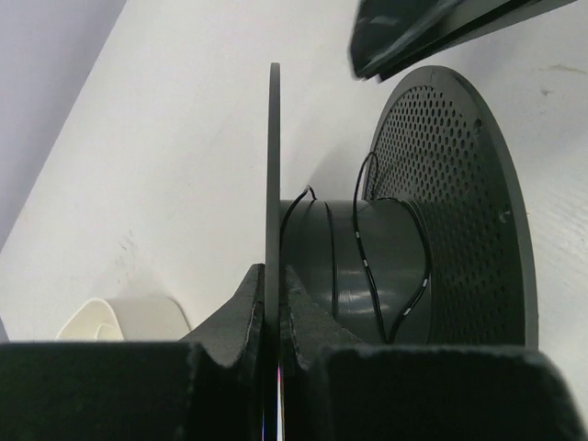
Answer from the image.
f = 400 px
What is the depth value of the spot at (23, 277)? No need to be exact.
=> Its depth is about 22 in.
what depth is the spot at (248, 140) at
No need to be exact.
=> The camera is 15 in from the spot at (248, 140).
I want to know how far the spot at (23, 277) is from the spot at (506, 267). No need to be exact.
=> Just about 25 in.
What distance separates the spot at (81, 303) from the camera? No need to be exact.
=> 19 in, roughly.
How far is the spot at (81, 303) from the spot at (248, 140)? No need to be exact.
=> ~12 in
